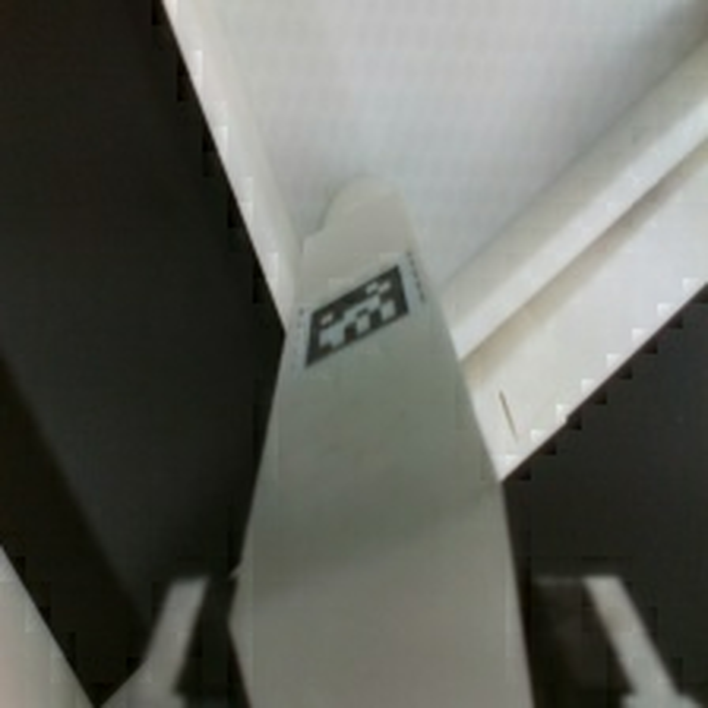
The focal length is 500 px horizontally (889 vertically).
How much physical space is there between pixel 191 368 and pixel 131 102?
2.20 inches

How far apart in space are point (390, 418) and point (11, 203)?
0.170 metres

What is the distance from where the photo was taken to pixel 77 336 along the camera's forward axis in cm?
18.5

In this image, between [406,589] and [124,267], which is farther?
[124,267]

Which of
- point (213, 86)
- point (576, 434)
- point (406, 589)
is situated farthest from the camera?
point (576, 434)

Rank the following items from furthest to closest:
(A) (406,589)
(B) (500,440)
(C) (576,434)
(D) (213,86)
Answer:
(C) (576,434) > (B) (500,440) > (D) (213,86) > (A) (406,589)

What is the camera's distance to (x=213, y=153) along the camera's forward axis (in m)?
0.173

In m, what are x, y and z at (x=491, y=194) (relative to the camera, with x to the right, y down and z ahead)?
(0.046, -0.030, 0.174)

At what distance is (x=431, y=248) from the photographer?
0.178 m

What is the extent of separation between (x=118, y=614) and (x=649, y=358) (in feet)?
0.714

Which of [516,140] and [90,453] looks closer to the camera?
[516,140]

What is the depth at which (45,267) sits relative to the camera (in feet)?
0.592

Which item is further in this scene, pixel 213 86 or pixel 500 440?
pixel 500 440

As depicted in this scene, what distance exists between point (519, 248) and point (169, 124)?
12.1 cm

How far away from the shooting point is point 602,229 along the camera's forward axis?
0.491 feet

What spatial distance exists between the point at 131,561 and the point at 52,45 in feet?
0.367

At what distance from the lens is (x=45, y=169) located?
0.174 m

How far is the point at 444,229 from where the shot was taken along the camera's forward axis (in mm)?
176

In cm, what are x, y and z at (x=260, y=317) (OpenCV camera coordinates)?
(-3.6, -0.6, 18.4)

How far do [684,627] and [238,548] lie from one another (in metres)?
0.186

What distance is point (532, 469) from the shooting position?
19.5cm

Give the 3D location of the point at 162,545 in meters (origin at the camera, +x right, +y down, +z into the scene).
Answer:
(-0.079, 0.045, 0.202)

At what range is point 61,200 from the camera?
6.93 inches
